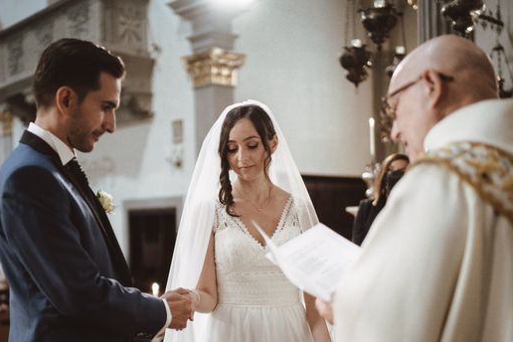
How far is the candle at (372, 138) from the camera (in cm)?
511.7
